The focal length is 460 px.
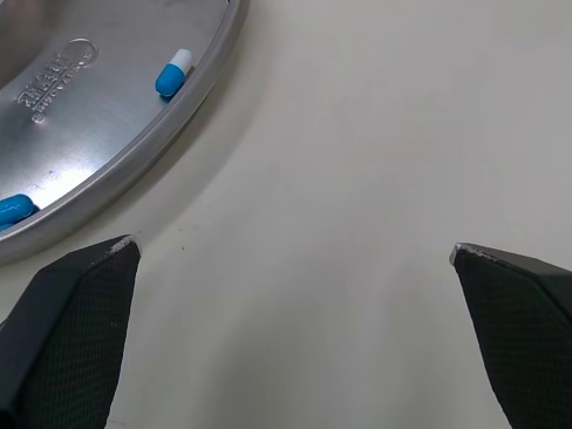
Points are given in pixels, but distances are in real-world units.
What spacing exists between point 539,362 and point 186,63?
142 mm

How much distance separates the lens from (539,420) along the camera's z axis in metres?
0.072

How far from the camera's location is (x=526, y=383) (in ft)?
0.249

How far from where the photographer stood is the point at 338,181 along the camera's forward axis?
15.3cm

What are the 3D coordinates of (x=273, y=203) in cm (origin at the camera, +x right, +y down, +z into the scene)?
(-0.5, -0.3, 14.8)

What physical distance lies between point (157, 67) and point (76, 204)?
6.8cm

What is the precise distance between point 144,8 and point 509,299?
17.2cm

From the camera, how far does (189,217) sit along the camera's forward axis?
144mm

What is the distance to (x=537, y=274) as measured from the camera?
0.076 meters

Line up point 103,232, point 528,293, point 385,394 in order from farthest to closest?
point 103,232 → point 385,394 → point 528,293

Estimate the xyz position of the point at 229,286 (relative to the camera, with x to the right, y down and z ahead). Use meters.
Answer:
(-0.017, 0.022, 0.134)

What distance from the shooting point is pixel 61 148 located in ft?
0.500

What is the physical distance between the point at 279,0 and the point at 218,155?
0.252ft

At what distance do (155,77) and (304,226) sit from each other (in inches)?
3.18

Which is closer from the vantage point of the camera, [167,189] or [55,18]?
[167,189]

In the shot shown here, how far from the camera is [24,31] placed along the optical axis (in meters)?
0.172

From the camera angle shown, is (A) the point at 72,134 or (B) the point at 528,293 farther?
(A) the point at 72,134

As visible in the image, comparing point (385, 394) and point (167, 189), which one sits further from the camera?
point (167, 189)

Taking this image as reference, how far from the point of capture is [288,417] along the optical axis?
11.8cm

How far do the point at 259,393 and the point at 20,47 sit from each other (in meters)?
0.155

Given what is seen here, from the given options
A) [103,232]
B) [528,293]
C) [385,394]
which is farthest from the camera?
[103,232]

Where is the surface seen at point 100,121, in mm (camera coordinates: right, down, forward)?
(-66, -33, 158)

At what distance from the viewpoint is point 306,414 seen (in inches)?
4.66
